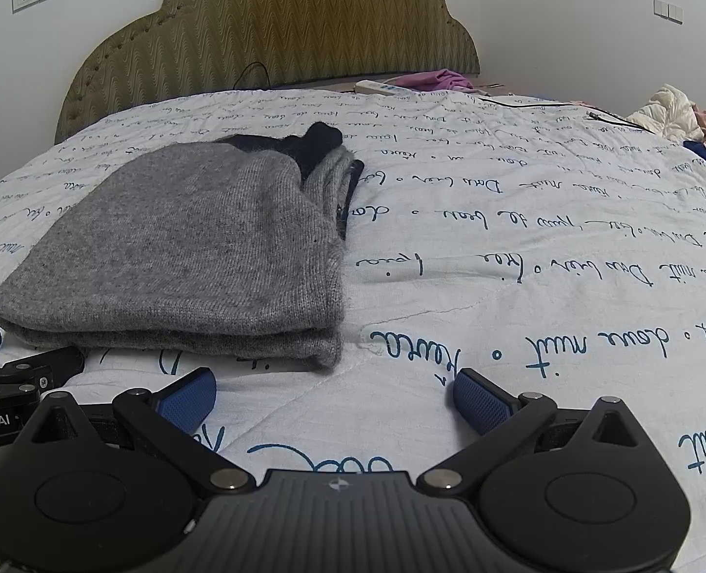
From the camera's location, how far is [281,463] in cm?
10.3

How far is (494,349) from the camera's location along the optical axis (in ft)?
0.485

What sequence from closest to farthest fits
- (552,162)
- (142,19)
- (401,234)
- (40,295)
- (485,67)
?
1. (40,295)
2. (401,234)
3. (552,162)
4. (142,19)
5. (485,67)

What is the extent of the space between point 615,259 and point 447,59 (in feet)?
6.003

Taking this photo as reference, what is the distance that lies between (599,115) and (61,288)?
76.8 centimetres

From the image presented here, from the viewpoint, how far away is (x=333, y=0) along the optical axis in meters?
1.045

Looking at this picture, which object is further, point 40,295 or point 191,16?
point 191,16

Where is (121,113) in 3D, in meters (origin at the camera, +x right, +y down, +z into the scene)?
(-0.558, -0.425, 0.676)

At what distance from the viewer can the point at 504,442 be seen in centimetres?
6.7

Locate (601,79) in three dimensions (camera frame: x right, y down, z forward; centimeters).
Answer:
(134.2, -110.9, 137.0)

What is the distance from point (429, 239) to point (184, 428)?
6.60 inches

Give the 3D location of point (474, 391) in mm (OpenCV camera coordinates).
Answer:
(40, 34, 110)

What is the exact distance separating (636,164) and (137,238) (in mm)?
554

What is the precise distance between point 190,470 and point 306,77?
53.58 inches

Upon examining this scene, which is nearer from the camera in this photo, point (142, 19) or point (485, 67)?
point (142, 19)

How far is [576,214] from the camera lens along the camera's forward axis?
24.4 centimetres

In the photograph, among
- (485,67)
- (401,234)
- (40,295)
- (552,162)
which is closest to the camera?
(40,295)

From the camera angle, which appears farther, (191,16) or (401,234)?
(191,16)

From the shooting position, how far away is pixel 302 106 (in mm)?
544

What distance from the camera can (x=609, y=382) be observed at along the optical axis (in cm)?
12.8

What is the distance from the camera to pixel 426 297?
173mm

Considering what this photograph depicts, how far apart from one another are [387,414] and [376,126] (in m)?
0.409

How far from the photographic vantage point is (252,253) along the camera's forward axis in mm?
150
